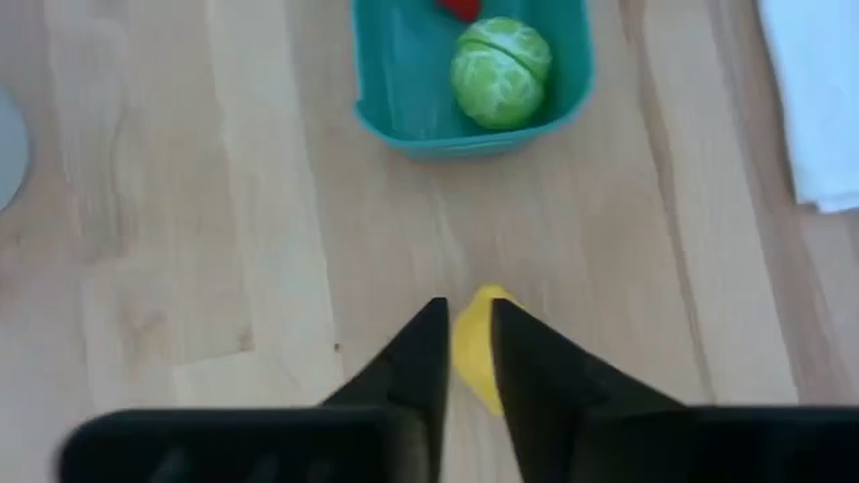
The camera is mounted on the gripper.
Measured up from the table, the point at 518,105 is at 37 mm.
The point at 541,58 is 37 mm above the table.
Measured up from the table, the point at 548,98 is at 27 mm.
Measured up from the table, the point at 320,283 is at 0 mm.
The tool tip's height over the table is 126 mm.
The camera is 236 mm above the table.
